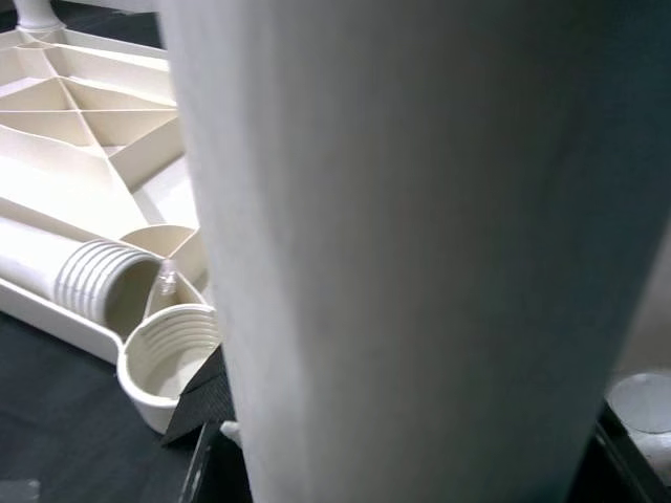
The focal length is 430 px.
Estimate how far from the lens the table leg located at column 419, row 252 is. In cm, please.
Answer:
Its depth is about 5 cm.
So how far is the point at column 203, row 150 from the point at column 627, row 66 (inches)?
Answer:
They're about 2 in apart.
